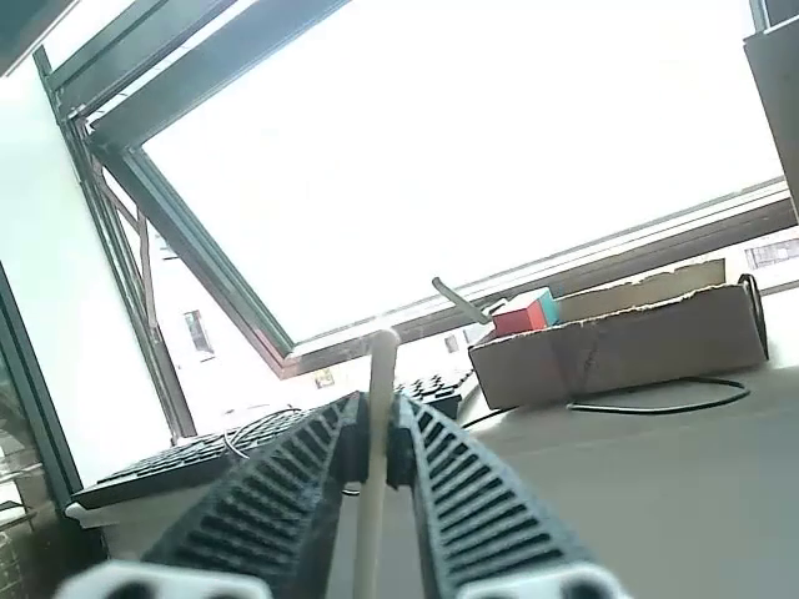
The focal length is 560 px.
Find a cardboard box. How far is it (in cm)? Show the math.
Location: (681, 323)
Opposite edges: (474, 365), (759, 308)
Size in pixels = sqrt((759 - 474)**2 + (365 - 308)**2) = 291 px
True size ~ 18.3 cm
Distance = focal length * true size / size in pixels = 560 * 18.3 / 291 = 35.2 cm
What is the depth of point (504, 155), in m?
0.724
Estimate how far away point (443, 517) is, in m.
0.090
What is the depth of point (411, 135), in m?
0.737
